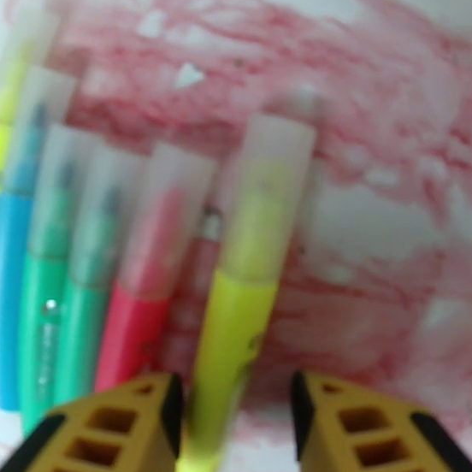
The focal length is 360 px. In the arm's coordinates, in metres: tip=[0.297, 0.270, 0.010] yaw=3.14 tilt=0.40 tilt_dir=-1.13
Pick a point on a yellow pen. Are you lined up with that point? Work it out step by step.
Yellow pen: at (233, 327)
Spot straight below the gripper: (249, 391)
Gap right in the image ≈ -0.002 m
Gap up in the image ≈ 0.024 m
Image right, in the arm's axes = (cos(yaw), sin(yaw)) = (cos(3.14), sin(3.14)) = (-1.000, 0.002)
Image up, in the arm's axes = (-sin(yaw), cos(yaw)) = (-0.002, -1.000)
Move = gap right × image right + gap up × image up = -0.002 × (-1.000, 0.002) + 0.024 × (-0.002, -1.000) = (0.002, -0.024) m
New position = tip + move = (0.297, 0.270) + (0.002, -0.024) = (0.299, 0.246) m
Length of the move = √(0.002² + (-0.024)²) = 0.024 m
Lined up (within 0.02 m)? 0.024 ≥ 0.02, so no
